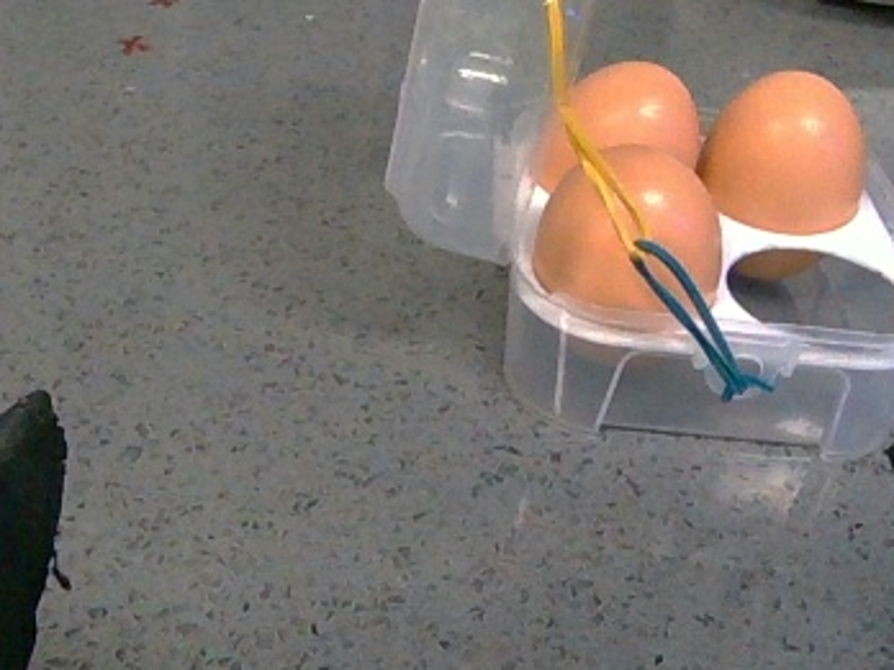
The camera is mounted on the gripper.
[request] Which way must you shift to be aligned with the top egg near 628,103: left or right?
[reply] right
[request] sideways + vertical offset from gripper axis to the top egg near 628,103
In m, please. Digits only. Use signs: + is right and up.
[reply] [0.050, -0.033]
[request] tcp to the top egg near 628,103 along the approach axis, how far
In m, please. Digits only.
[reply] 0.156
